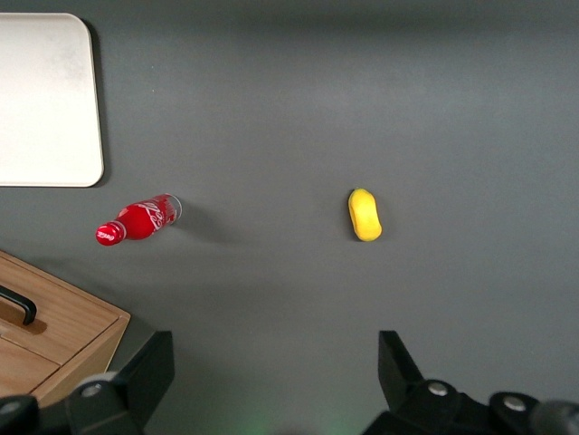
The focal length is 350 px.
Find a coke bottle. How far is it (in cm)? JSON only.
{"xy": [141, 217], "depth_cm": 46.7}
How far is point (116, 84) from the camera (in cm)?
55.6
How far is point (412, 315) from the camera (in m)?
0.623
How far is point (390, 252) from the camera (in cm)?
60.2
